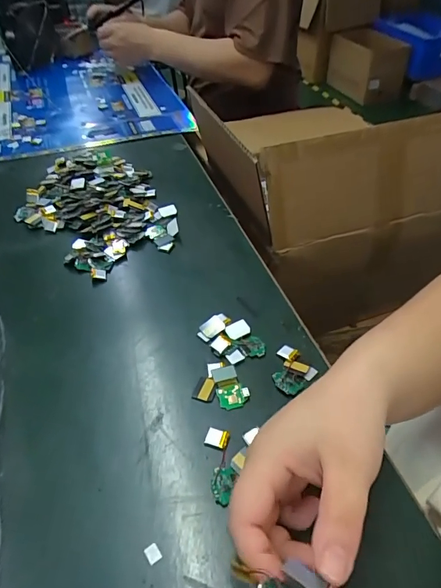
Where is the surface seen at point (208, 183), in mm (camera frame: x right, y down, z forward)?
(-17, -161, 598)

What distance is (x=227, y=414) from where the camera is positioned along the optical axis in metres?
0.34

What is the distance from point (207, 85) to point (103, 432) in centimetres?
81.0

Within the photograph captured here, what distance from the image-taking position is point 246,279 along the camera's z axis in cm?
46.0

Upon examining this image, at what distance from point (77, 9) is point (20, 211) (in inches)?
37.95

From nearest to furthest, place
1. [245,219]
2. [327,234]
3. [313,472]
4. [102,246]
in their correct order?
[313,472]
[102,246]
[327,234]
[245,219]

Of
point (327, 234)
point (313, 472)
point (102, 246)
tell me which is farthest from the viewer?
point (327, 234)

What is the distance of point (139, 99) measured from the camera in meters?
0.83

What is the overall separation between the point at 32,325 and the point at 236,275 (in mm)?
219

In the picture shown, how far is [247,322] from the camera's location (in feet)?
1.32

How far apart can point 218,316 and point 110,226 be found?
7.71 inches

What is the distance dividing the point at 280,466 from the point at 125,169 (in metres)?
0.50

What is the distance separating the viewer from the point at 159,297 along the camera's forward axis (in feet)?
1.41

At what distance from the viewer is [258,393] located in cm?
34.5

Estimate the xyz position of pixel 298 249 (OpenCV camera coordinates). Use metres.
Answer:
(0.104, -0.059, 0.545)

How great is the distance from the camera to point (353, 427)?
9.02 inches

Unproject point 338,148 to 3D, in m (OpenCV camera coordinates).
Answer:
(0.146, -0.180, 0.507)

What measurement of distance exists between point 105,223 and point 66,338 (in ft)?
0.55

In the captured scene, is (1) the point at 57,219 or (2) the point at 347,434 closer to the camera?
(2) the point at 347,434

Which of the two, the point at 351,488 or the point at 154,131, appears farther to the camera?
the point at 154,131

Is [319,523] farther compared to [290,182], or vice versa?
[290,182]

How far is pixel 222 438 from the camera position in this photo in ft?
1.04

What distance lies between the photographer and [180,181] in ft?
1.95
